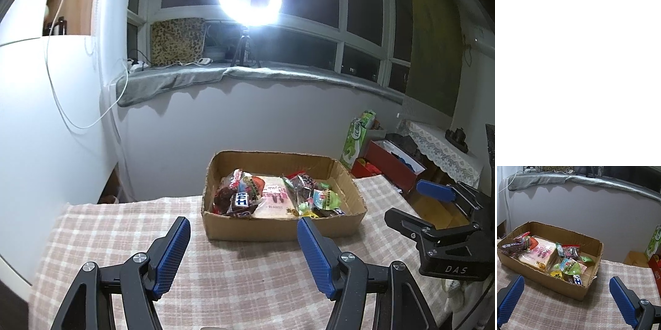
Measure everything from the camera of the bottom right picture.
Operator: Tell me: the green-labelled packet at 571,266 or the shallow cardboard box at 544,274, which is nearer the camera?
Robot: The shallow cardboard box.
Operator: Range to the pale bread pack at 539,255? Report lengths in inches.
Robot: About 11.4 in.
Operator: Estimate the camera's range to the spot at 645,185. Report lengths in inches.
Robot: About 45.7 in.
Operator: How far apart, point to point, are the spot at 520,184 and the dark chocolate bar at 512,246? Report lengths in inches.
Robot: About 22.7 in.
